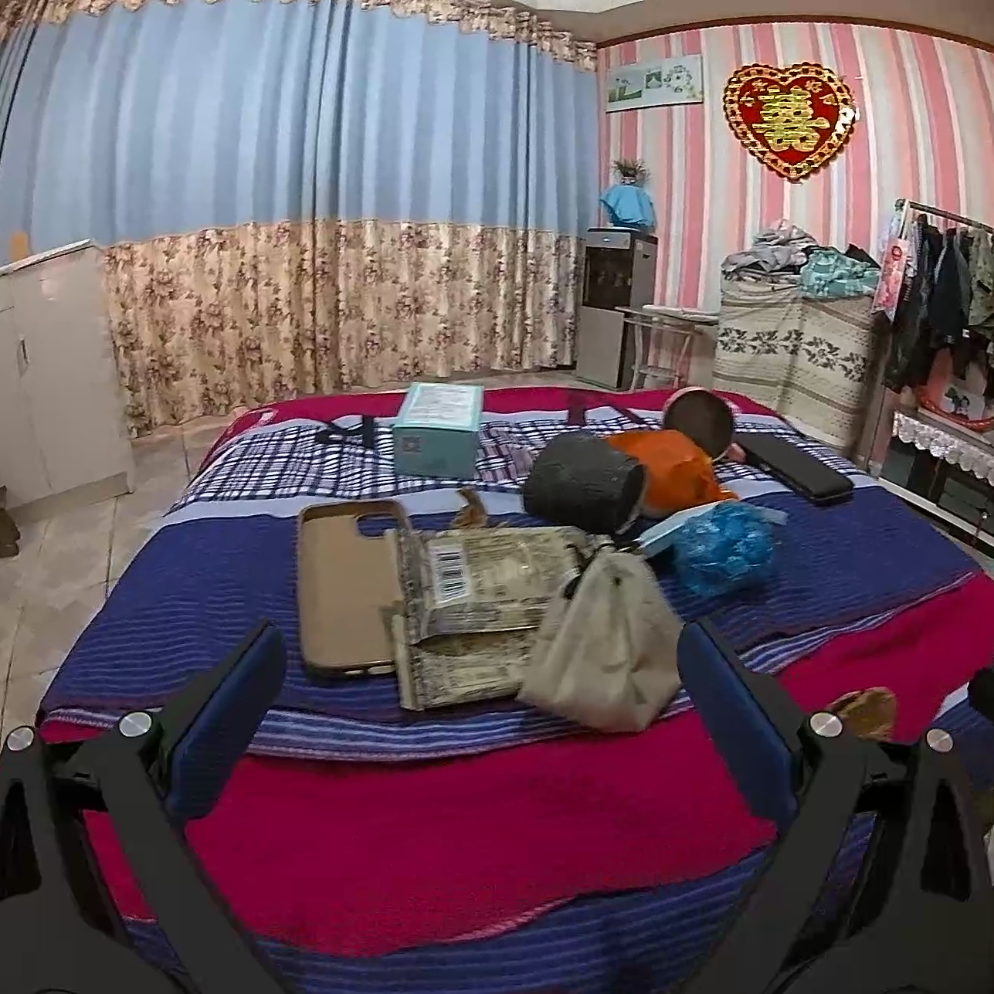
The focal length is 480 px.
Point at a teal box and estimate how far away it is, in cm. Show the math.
Position in the image: (441, 429)
Endpoints: (393, 428), (479, 433)
Apparent size = sqrt((479 - 393)**2 + (433 - 428)**2) = 86 px
True size ~ 7.1 cm
Distance from the camera = focal length * true size / apparent size = 480 * 7.1 / 86 = 39.6 cm
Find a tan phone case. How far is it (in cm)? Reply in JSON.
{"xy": [344, 588], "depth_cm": 26.3}
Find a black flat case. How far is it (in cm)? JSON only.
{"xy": [792, 468], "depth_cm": 41.8}
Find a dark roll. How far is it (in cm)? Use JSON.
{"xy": [588, 483], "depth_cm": 32.6}
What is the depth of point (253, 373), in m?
2.08
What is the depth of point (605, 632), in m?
0.20
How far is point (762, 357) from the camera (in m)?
1.87
